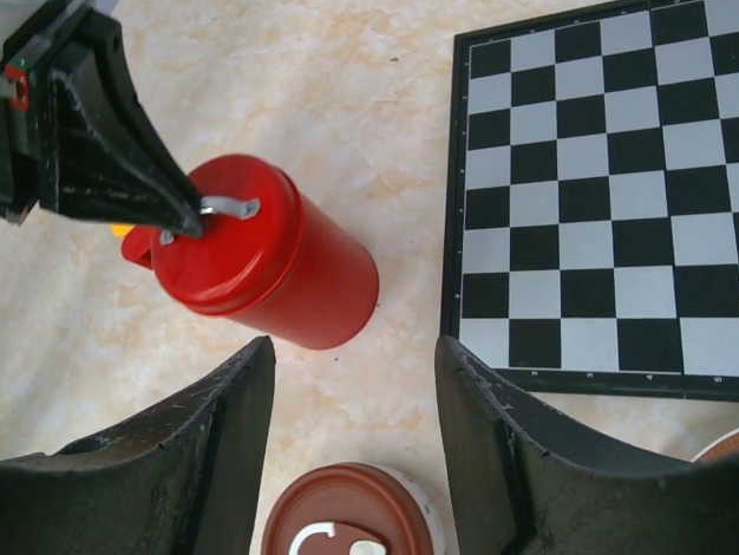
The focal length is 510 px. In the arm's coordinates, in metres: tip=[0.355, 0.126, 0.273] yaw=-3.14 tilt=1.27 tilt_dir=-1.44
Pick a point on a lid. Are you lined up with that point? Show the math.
Lid: at (345, 498)
Spot straight below the gripper: (489, 423)
Error right in the picture ≈ -0.090 m
Error up in the picture ≈ -0.049 m
Picture right, in the arm's axes = (cos(yaw), sin(yaw)) = (cos(-3.14), sin(-3.14)) = (-1.000, -0.002)
Picture up, in the arm's axes = (-sin(yaw), cos(yaw)) = (0.002, -1.000)
Move = error right · picture right + error up · picture up = -0.090 · (-1.000, -0.002) + (-0.049) · (0.002, -1.000) = (0.090, 0.049) m
Goal = tip + move = (0.355, 0.126) + (0.090, 0.049) = (0.445, 0.175) m
Length of the move = √(0.090² + 0.049²) = 0.102 m
Lined up (within 0.02 m)? 0.102 ≥ 0.02, so no
